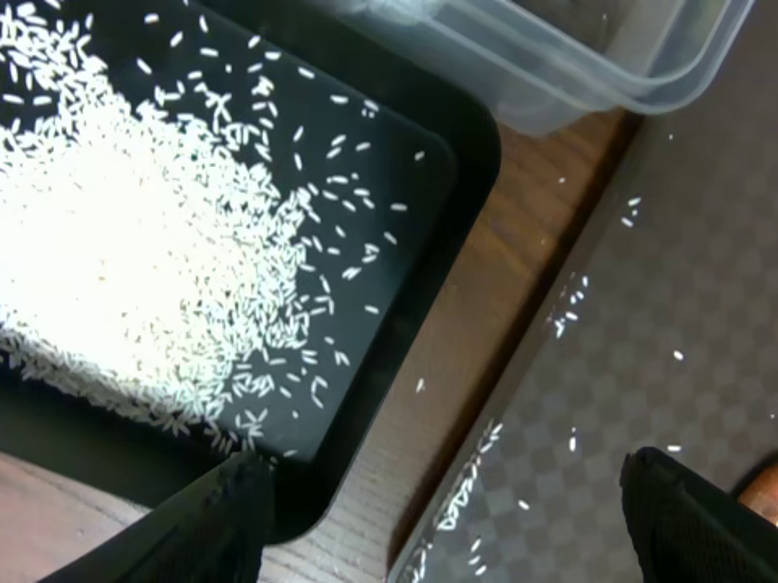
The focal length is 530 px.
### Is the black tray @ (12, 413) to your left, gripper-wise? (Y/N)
Y

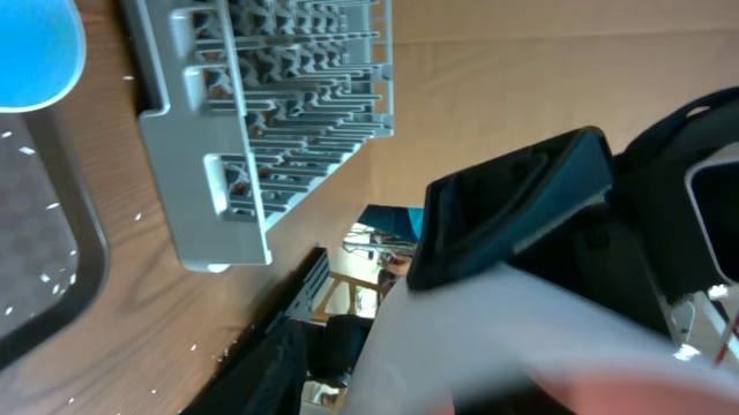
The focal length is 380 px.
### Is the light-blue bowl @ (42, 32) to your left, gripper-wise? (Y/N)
Y

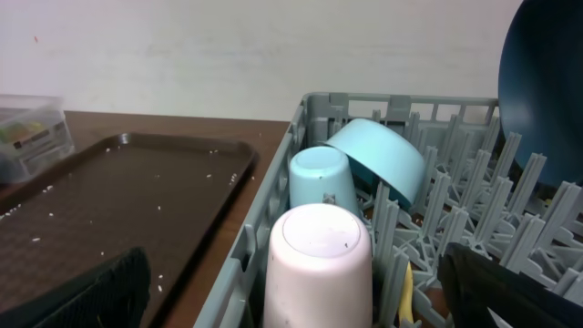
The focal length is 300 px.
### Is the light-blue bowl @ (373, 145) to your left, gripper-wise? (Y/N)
N

